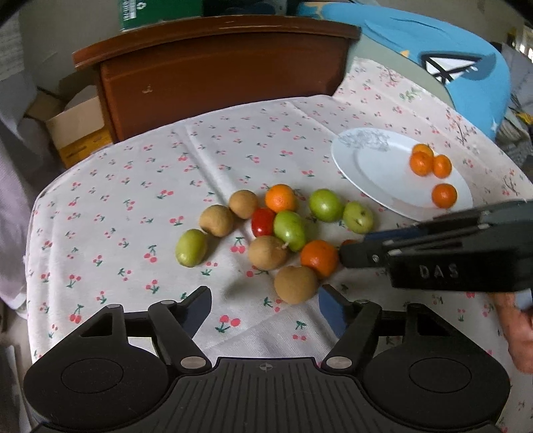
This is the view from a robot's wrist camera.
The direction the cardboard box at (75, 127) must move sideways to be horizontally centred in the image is right.
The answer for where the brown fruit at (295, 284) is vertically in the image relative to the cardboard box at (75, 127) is down.
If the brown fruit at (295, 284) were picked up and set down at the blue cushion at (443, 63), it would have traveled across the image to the right.
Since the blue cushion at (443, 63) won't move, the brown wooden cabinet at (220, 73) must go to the right in the image to meet it.
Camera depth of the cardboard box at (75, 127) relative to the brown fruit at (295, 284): farther.
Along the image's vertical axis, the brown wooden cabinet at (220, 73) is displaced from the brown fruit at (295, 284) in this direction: up.
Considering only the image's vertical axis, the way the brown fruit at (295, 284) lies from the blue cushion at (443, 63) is down.
